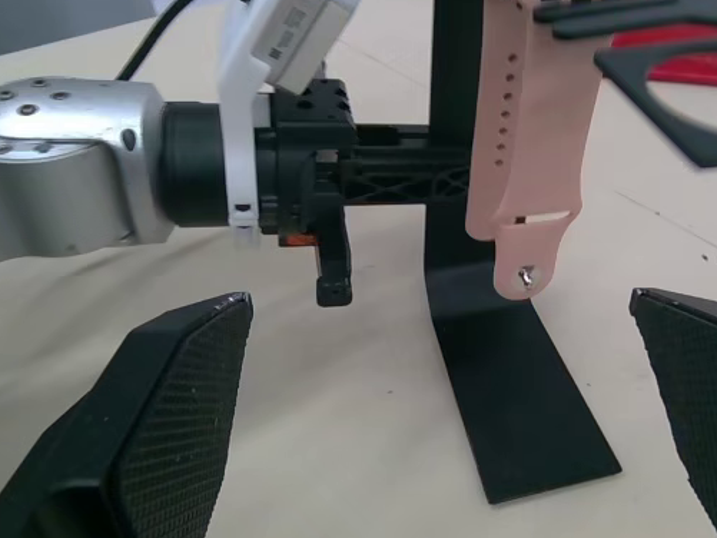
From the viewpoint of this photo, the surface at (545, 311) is 10.9 in away.
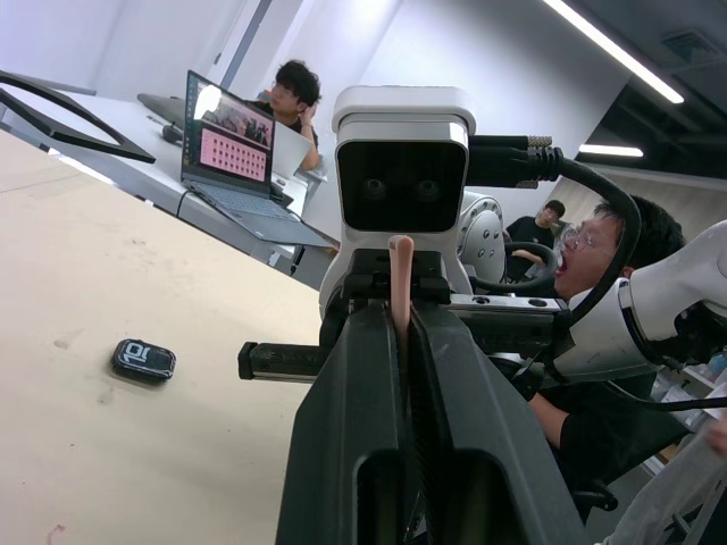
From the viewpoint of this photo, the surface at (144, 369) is 11.9 in away.
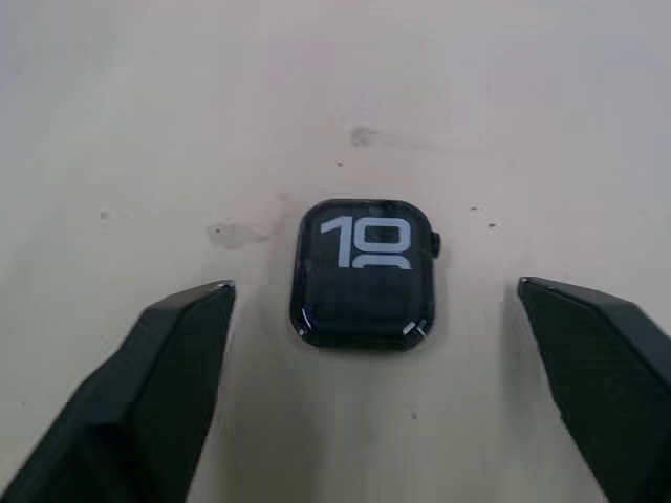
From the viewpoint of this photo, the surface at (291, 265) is 4.6 in away.
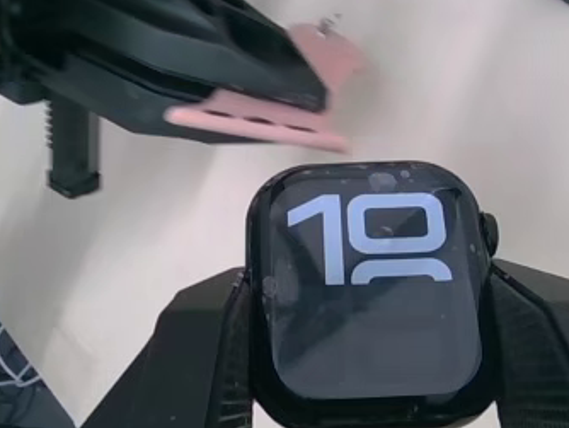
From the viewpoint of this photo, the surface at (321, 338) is 3.5 in away.
